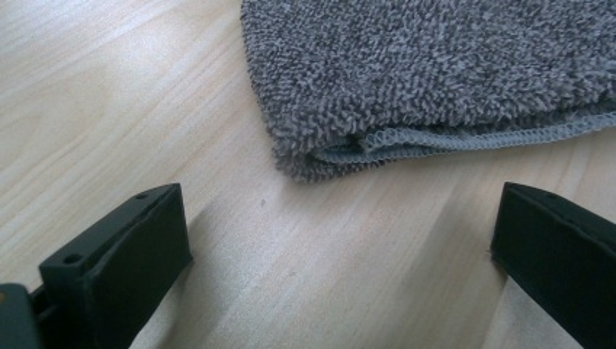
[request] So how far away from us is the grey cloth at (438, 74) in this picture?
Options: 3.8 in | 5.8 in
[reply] 3.8 in
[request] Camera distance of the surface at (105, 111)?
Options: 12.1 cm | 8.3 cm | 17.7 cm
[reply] 12.1 cm
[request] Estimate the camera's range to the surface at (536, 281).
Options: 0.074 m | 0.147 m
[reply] 0.074 m
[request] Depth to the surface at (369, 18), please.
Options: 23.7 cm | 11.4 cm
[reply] 11.4 cm
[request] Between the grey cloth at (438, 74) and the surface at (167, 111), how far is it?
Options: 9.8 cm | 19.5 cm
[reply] 9.8 cm
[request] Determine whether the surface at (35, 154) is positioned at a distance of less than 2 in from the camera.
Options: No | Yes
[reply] No
